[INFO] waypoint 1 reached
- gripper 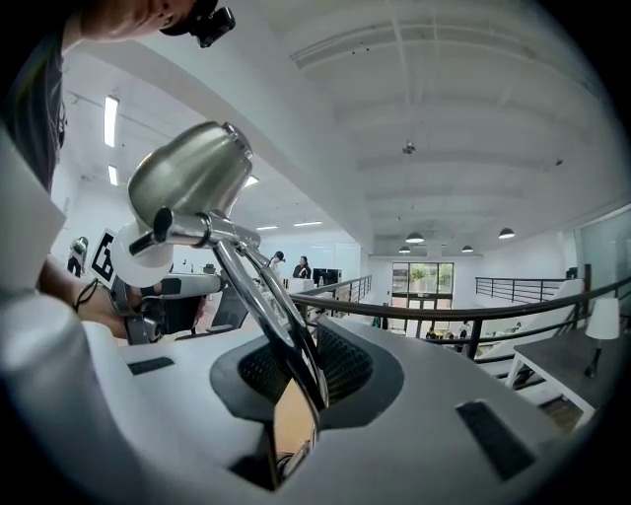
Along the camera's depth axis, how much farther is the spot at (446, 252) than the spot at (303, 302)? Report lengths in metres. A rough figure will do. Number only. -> 4.4
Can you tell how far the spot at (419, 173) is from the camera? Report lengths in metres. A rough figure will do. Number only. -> 3.1
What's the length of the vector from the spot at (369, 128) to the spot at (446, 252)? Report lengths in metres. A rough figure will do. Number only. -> 6.8
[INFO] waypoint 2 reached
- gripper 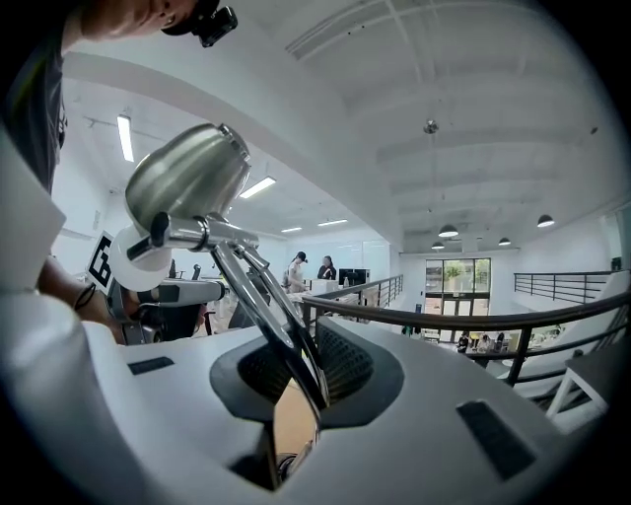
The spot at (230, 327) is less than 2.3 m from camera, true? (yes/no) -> Yes.
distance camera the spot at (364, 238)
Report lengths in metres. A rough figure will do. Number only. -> 5.4
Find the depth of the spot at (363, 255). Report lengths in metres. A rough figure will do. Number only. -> 5.3
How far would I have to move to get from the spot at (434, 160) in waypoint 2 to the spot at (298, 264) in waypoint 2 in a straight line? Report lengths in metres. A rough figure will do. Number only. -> 3.9
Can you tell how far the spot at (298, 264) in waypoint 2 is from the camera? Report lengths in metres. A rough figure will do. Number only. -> 3.1
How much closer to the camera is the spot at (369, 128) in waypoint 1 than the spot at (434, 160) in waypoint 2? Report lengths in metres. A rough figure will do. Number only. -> 0.4
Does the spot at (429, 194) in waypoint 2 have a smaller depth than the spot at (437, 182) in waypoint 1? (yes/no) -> No.
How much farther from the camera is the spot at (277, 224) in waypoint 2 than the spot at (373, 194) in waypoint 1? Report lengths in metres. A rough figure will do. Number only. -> 2.4
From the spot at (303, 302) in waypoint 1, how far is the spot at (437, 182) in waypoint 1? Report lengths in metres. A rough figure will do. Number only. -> 4.6
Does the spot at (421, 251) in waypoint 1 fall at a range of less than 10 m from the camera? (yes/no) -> Yes.
